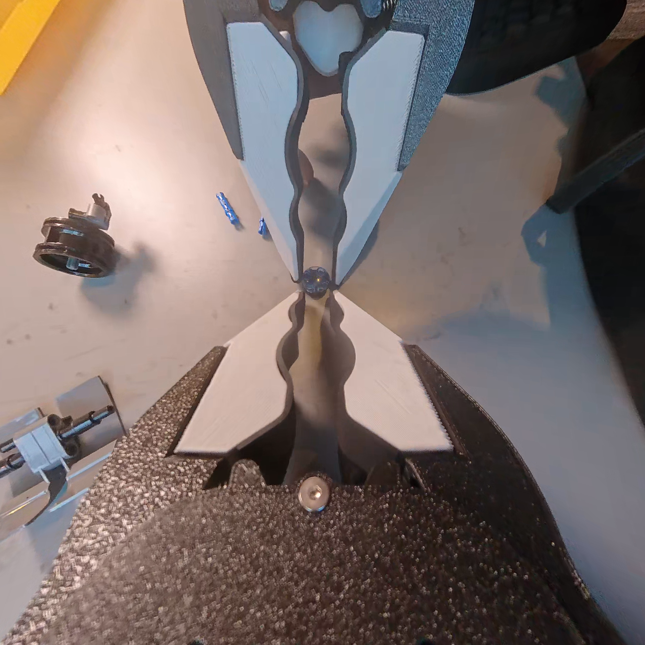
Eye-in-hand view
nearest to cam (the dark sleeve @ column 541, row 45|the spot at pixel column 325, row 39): spot at pixel column 325, row 39
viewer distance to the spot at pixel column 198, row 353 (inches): 6
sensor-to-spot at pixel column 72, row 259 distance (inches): 6
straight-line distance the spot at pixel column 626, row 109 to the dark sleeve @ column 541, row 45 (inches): 3
